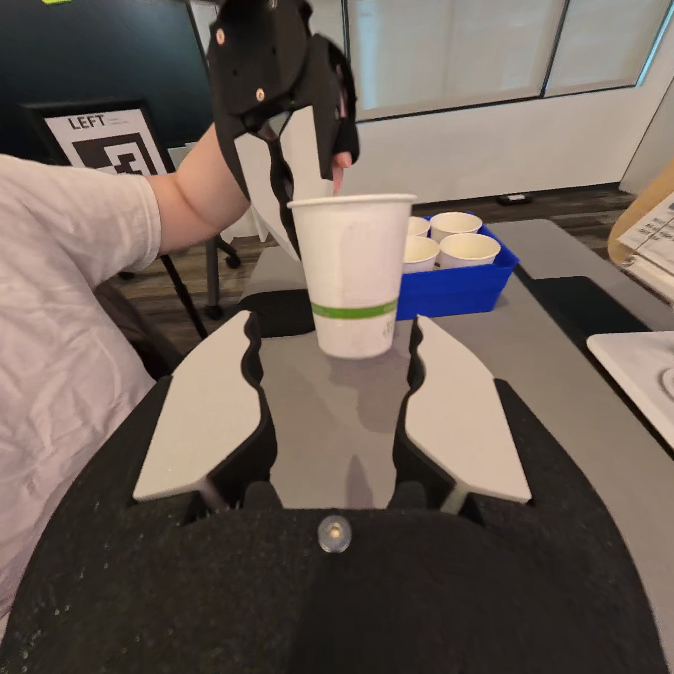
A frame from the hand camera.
Point x=362, y=460 appears at a camera distance of 1 foot.
The distance from the camera to point x=571, y=70 is 7 feet.
Point x=181, y=149 is at a depth of 7 feet.
Along the camera's viewing axis, point x=467, y=109 is 8 feet out.
Point x=537, y=137 sits 8 feet from the camera.
